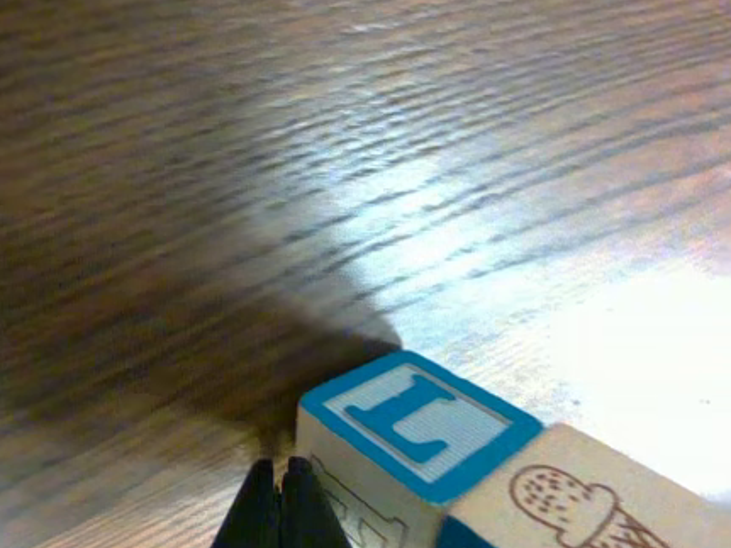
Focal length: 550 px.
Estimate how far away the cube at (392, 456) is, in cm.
9.0
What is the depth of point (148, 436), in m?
0.087
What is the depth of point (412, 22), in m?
0.082
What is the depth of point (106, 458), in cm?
8.5
